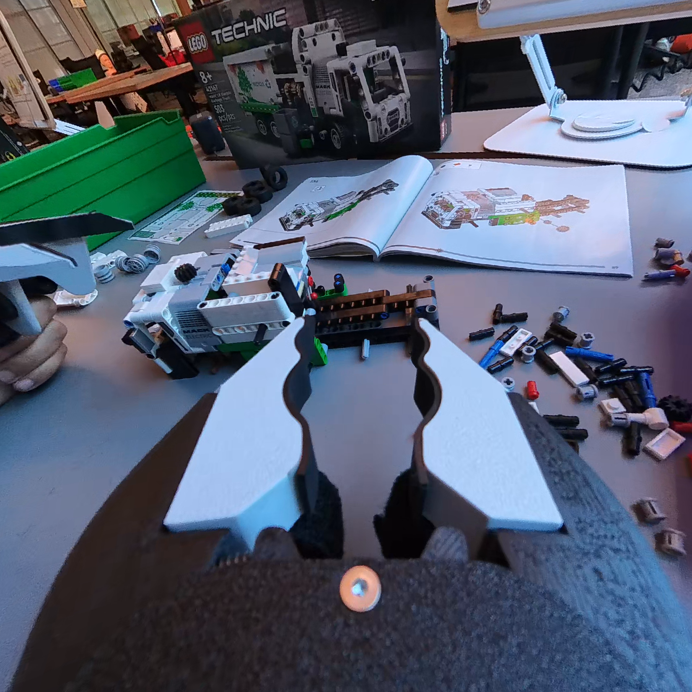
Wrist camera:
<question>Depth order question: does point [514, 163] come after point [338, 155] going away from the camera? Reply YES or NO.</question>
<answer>NO</answer>
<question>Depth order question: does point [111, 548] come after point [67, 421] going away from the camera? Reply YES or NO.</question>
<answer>NO</answer>
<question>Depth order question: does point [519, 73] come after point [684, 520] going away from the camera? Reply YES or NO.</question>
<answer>YES</answer>
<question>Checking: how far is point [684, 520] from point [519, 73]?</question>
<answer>1417 mm</answer>
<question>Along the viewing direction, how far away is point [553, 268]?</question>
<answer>245 mm</answer>
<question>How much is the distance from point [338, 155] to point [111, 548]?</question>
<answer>563 mm</answer>
